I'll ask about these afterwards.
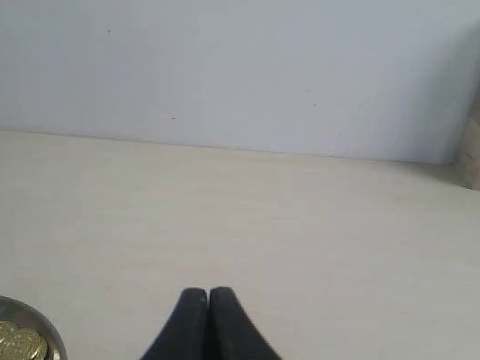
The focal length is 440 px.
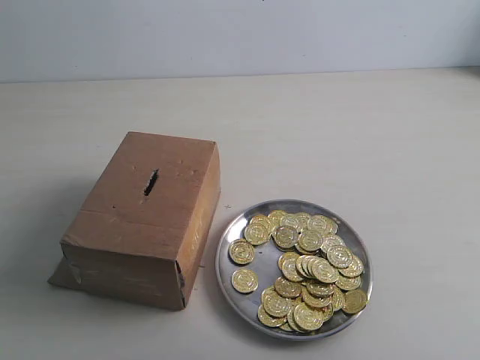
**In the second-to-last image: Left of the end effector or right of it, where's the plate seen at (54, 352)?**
Left.

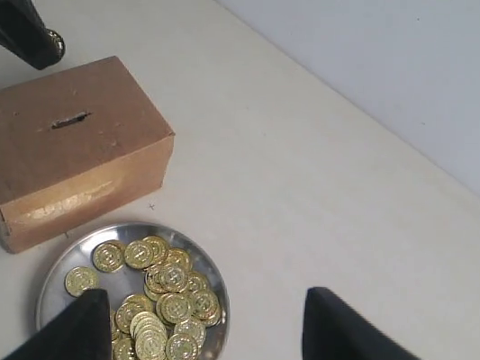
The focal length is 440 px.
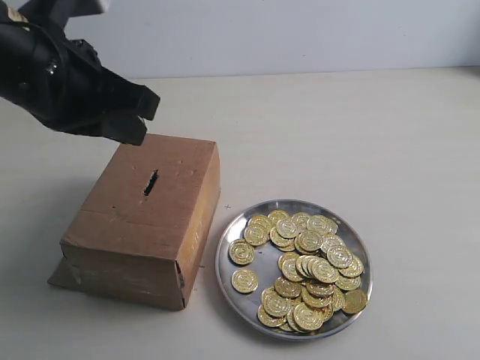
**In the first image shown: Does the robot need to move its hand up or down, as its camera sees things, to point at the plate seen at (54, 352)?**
Down.

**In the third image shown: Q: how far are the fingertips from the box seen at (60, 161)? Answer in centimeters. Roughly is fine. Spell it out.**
Thirty-six centimetres.

